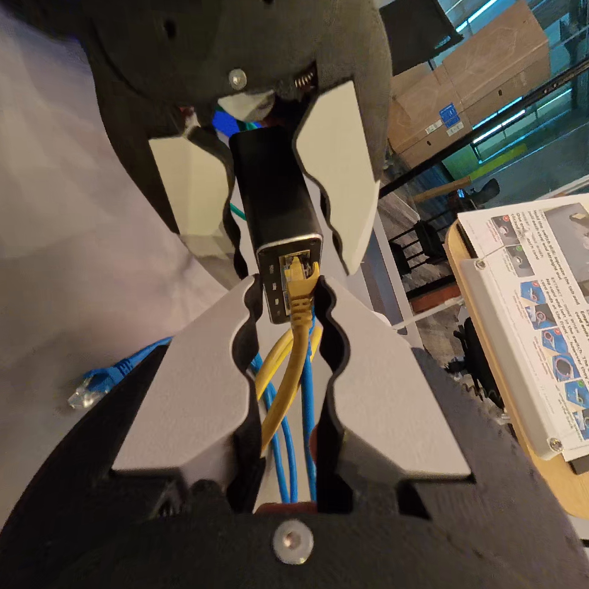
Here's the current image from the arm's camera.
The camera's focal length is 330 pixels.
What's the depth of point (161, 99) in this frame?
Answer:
approximately 115 mm
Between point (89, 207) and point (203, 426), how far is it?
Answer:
approximately 235 mm
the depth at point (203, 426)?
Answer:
approximately 69 mm
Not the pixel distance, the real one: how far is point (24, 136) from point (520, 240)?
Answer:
approximately 488 mm
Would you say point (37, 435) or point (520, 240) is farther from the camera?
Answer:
point (520, 240)
